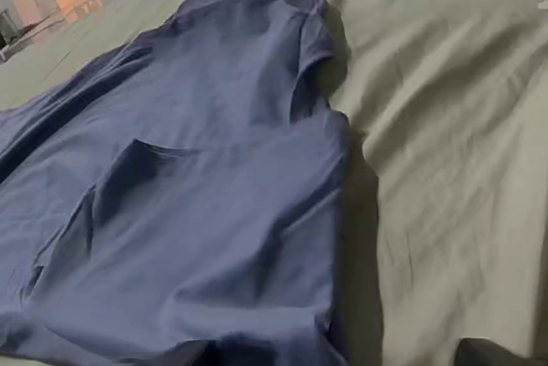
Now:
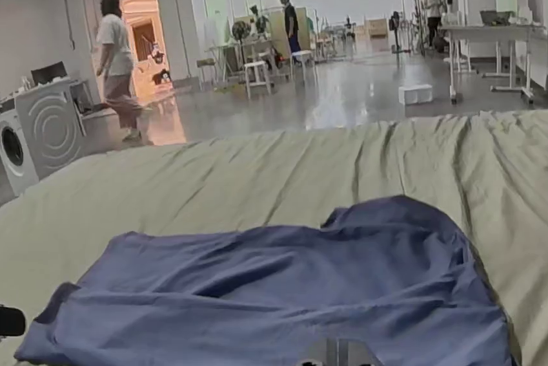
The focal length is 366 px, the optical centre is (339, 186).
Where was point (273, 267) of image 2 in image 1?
[106, 85]
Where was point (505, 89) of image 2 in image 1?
out of view
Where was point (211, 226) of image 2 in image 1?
[68, 75]
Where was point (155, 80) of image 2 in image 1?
out of view
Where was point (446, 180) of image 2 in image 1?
out of view
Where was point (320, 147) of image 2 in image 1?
out of view
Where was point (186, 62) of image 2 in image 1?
out of view
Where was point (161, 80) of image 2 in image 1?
out of view
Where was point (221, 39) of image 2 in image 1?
out of view
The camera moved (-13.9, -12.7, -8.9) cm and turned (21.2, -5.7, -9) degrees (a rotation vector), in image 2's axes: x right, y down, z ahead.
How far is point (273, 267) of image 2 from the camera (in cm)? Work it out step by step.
Same point in image 1: (106, 85)
Lens distortion: too large to triangulate
Depth: about 51.9 cm
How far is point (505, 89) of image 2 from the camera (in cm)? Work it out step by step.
Same point in image 1: out of view, so can't triangulate
Depth: about 366.5 cm
